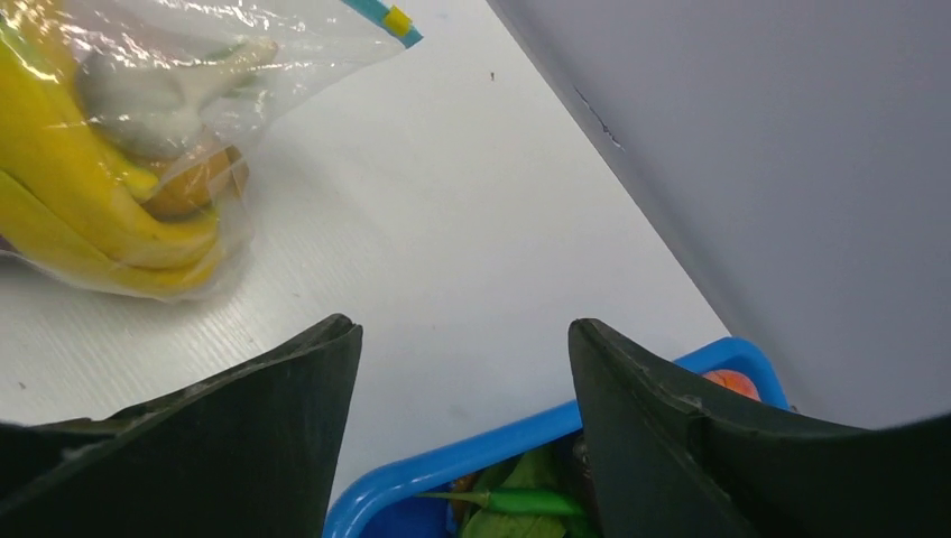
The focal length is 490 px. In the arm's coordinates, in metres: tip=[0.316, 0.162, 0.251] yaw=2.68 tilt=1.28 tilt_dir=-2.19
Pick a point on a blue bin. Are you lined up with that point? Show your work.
Blue bin: at (378, 510)
Where the gripper would land if lowered straight down: (311, 398)
Error right in the picture ≈ 0.016 m
Error up in the picture ≈ -0.064 m
Picture right, in the arm's axes = (cos(yaw), sin(yaw)) = (cos(2.68), sin(2.68)) = (-0.895, 0.445)
Picture up, in the arm's axes = (-sin(yaw), cos(yaw)) = (-0.445, -0.895)
Move = error right · picture right + error up · picture up = 0.016 · (-0.895, 0.445) + (-0.064) · (-0.445, -0.895) = (0.014, 0.064) m
Goal = tip + move = (0.316, 0.162) + (0.014, 0.064) = (0.330, 0.226) m
Distance to move = √(0.014² + 0.064²) = 0.066 m
Lined up (within 0.02 m)? 0.066 ≥ 0.02, so no
